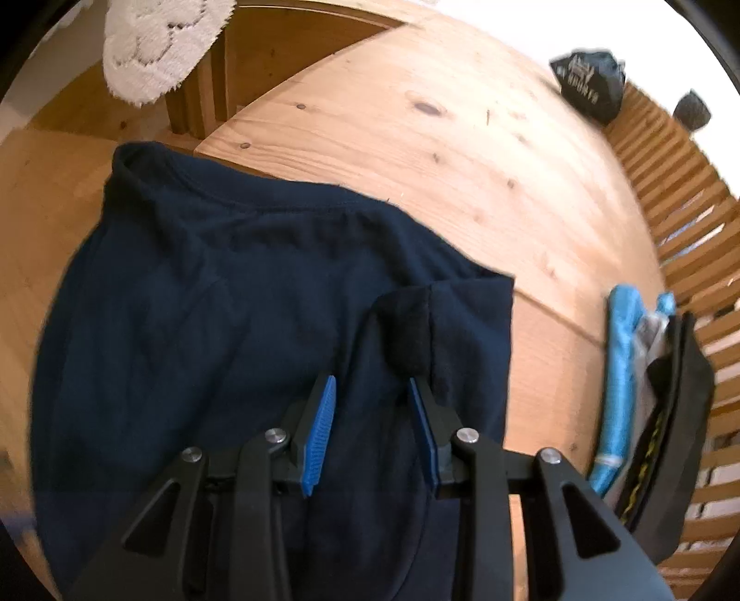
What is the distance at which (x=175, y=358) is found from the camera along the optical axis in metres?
0.107

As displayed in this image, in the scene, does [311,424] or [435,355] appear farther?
[435,355]

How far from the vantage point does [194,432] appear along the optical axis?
10.4 centimetres

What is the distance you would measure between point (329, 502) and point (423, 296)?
108 mm

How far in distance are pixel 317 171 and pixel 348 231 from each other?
0.216 feet

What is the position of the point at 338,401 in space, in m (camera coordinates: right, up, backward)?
(-0.015, -0.042, -0.124)

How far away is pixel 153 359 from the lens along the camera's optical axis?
0.345 feet

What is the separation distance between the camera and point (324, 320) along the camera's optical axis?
13.3 cm

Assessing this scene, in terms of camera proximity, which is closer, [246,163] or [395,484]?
[395,484]

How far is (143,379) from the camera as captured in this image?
10.1 centimetres

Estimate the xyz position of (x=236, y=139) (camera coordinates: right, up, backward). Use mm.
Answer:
(-102, 128, -170)

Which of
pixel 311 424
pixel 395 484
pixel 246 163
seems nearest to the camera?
pixel 311 424

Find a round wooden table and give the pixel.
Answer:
(416, 153)

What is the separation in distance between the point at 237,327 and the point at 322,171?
0.392ft

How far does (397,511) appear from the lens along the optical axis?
0.362 ft

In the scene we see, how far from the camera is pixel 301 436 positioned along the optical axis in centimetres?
7.5

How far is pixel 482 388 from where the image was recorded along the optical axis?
5.05 inches

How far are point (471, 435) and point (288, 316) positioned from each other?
94mm
